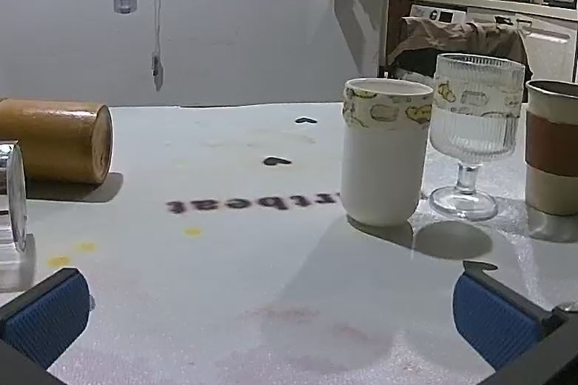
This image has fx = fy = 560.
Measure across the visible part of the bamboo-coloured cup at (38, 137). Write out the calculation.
Physical size ≈ 7.0 cm
Edge pixels: (36, 182), (40, 99)
Size in the image = √((40 − 36)² + (182 − 99)²) = 83 px
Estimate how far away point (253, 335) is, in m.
0.270
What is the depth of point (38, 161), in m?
0.431
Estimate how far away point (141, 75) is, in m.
1.323
